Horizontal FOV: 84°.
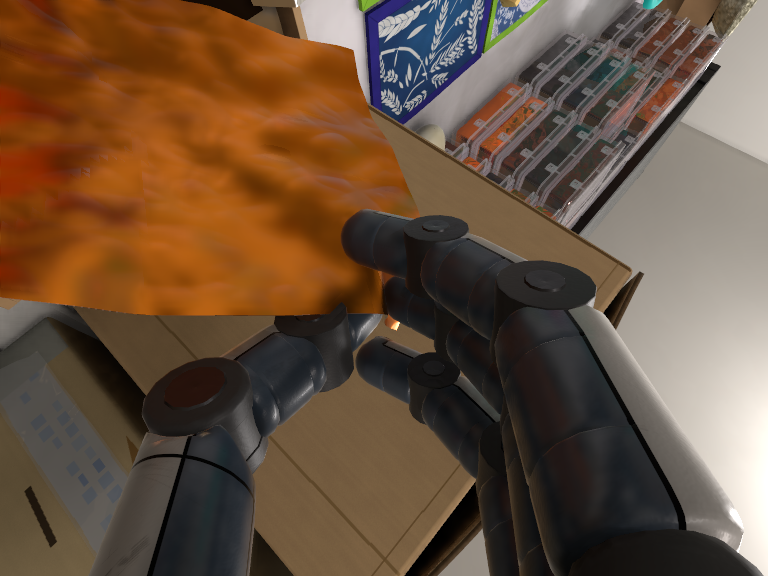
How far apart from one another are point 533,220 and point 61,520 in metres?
0.348

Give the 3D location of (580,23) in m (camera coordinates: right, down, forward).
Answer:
(0.359, -0.483, 0.777)

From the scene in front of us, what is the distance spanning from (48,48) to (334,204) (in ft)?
0.321

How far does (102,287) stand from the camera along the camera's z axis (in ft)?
0.281

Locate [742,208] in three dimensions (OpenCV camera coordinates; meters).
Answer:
(1.584, -0.351, 1.878)

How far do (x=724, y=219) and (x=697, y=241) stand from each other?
183 millimetres

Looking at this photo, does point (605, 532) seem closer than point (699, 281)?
Yes

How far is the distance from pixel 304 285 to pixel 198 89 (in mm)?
94

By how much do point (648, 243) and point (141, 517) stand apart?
83.81 inches

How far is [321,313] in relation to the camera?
11.1cm

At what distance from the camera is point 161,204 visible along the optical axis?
11.5cm

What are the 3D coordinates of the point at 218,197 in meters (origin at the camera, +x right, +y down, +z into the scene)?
(-0.050, -0.027, 0.128)

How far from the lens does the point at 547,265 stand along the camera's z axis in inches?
3.26

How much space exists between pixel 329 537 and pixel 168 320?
0.529ft

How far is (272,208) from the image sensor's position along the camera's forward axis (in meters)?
0.135

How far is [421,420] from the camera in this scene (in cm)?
13.0

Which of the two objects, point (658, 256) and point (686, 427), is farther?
point (658, 256)

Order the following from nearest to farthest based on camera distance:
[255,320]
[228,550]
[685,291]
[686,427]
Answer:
[228,550]
[255,320]
[686,427]
[685,291]

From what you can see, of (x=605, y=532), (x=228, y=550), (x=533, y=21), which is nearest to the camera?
(x=605, y=532)

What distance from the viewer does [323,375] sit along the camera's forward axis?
10.7 centimetres

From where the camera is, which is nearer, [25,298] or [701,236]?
[25,298]

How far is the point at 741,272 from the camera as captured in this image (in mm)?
1748

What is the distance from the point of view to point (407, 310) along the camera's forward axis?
12.5cm
